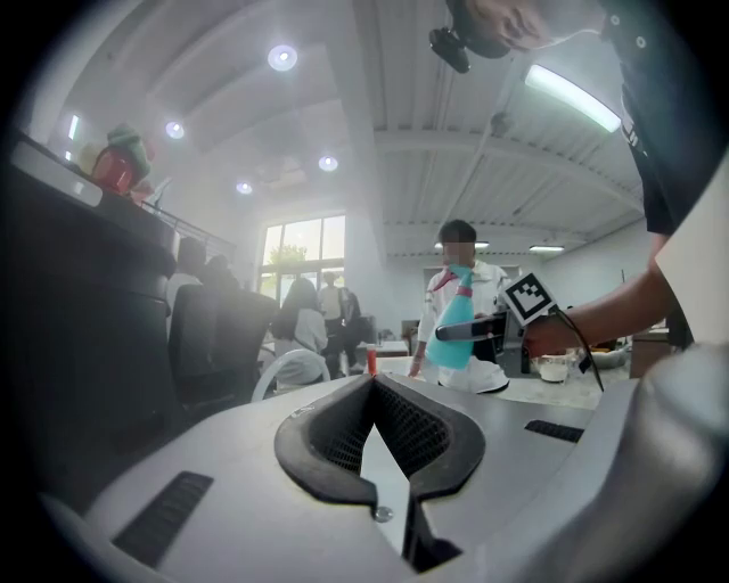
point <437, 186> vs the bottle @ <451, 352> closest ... the bottle @ <451, 352>
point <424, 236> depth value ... 3.25 m
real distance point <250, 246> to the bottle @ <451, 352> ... 7.23 m
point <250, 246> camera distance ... 5.62 m
